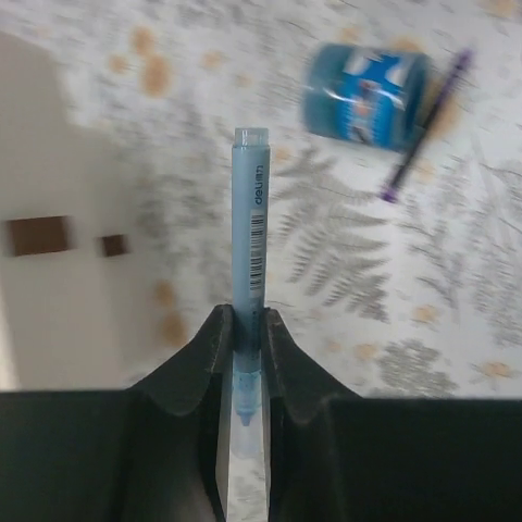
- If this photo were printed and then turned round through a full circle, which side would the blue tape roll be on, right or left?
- Right
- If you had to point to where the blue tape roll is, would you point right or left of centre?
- Right
